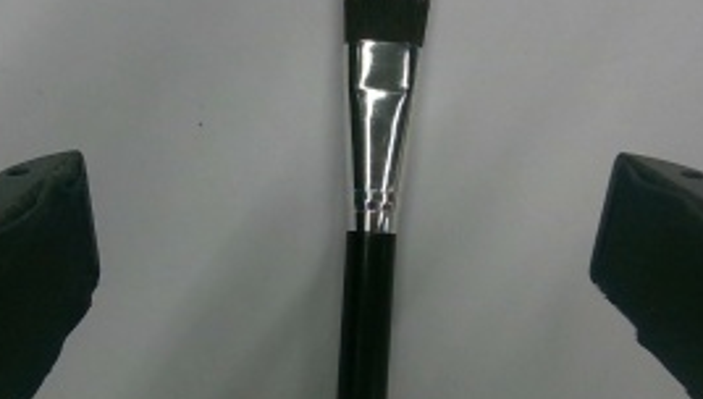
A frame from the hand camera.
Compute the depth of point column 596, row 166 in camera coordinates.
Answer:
Approximately 15.5 centimeters.
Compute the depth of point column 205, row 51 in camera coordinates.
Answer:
Approximately 14.4 centimeters.
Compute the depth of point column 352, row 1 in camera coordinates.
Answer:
Approximately 14.0 centimeters.
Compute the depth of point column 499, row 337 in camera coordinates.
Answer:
Approximately 15.1 centimeters.
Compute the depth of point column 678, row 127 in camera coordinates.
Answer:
Approximately 15.7 centimeters.
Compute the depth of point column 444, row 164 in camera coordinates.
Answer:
Approximately 15.1 centimeters.
